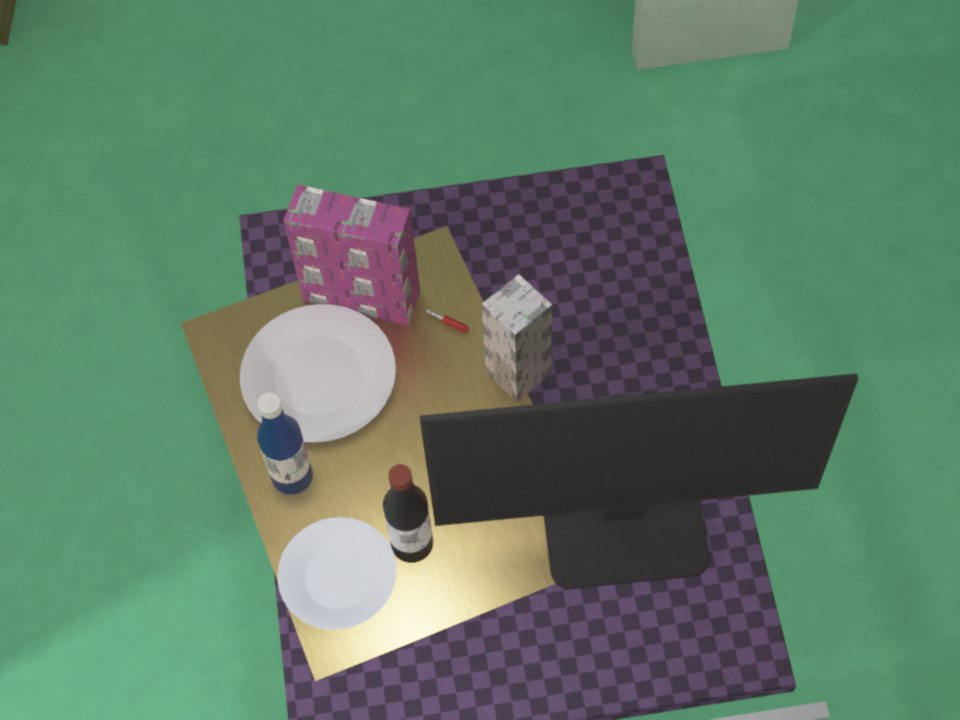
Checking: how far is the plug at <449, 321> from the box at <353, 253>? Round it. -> Best guess: 21 cm.
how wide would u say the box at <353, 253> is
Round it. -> Around 19 cm across.
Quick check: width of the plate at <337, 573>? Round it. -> Approximately 16 cm.
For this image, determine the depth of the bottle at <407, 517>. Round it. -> The camera is 216 cm from the bottle at <407, 517>.
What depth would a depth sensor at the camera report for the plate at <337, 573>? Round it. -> Roughly 228 cm.
